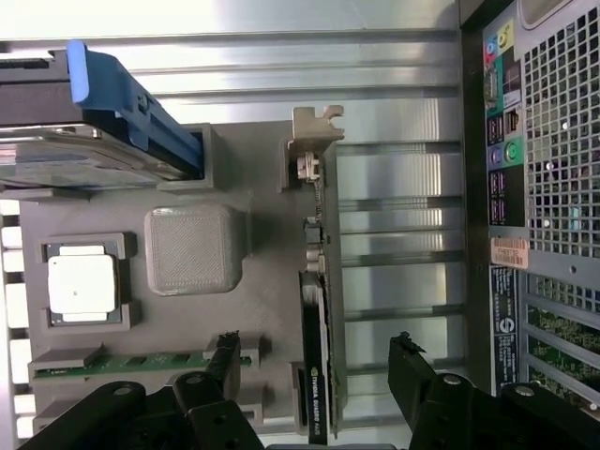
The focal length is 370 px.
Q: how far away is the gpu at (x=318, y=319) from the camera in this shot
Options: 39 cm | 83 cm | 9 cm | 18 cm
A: 18 cm
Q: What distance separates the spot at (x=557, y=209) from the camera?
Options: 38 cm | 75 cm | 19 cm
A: 19 cm
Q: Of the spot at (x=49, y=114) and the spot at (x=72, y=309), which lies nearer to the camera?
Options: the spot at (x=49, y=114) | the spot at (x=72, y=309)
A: the spot at (x=49, y=114)
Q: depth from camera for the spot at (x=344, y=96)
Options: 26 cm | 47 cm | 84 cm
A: 26 cm
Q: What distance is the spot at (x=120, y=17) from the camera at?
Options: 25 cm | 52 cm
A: 25 cm
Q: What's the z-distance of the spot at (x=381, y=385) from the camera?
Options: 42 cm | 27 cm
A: 27 cm
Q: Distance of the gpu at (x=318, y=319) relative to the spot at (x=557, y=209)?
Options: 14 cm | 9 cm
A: 14 cm
